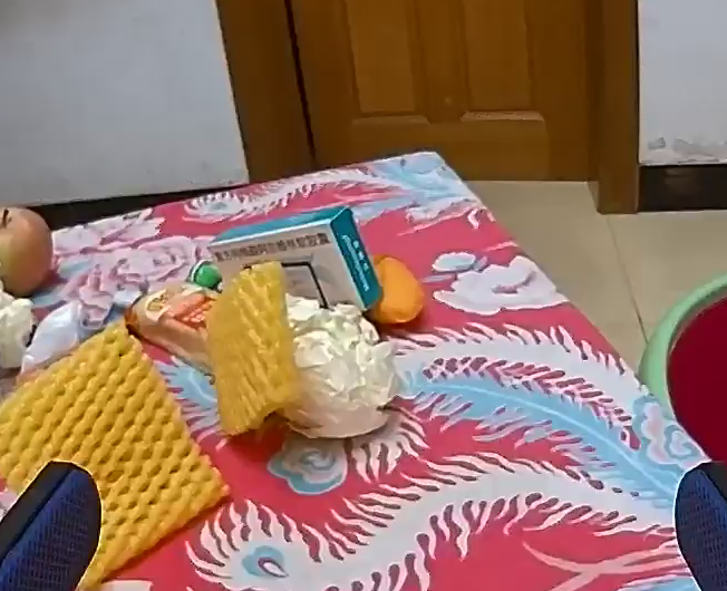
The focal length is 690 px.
Q: Is the distance from the camera to pixel (484,463) smaller than the distance from the camera to pixel (583,46)? True or false?
A: True
Q: Is the distance from the camera to pixel (501,212) smaller than the distance from the camera to pixel (348,339)? True or false?
A: False
Q: Is the distance from the camera to pixel (659,299) smaller than the distance from the camera to pixel (609,520)? True or false?
A: False
